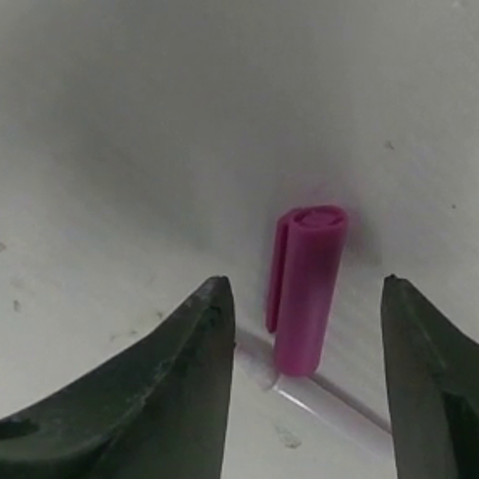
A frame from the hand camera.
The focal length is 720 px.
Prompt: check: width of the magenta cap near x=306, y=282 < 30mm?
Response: Yes.

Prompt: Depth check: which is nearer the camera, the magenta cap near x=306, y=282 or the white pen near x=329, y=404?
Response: magenta cap

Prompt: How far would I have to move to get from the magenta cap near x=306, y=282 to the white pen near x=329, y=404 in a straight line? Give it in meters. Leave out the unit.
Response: 0.041

